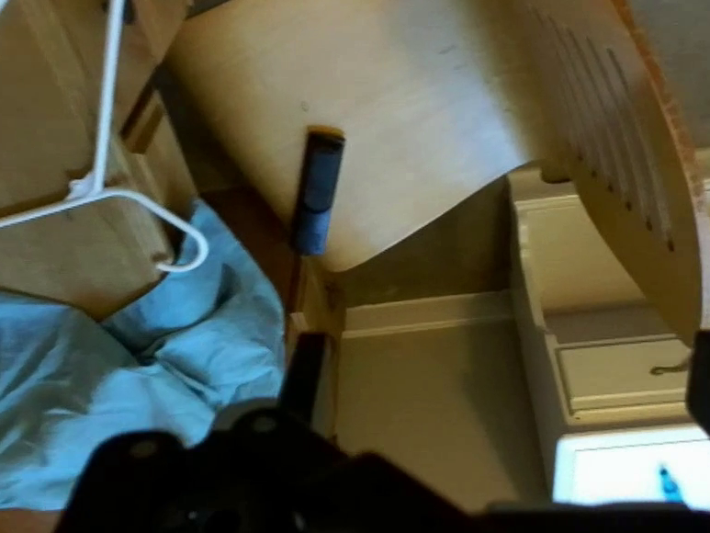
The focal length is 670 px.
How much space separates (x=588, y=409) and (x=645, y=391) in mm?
90

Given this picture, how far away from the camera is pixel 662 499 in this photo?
1054 millimetres

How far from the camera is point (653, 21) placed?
3.935ft

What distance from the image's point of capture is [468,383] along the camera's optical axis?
1.55 m

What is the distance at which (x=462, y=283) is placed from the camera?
5.518 ft

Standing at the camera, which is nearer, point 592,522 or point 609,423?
point 592,522

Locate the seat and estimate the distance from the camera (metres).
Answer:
(421,74), 0.878 metres

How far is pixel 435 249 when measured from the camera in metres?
1.60

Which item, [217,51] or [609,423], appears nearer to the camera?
[217,51]

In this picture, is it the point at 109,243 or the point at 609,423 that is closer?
the point at 109,243

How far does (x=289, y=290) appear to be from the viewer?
118.6 centimetres

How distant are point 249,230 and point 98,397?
0.67 meters

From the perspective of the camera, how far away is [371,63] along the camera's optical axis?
870 millimetres

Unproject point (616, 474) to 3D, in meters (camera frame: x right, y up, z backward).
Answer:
(0.404, -0.321, -1.017)

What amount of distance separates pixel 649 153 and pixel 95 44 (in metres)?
0.45

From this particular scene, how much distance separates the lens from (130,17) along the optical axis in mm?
587

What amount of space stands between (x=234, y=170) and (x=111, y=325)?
2.520 ft

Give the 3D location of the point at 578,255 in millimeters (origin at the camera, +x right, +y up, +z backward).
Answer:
(469, 24, -1394)
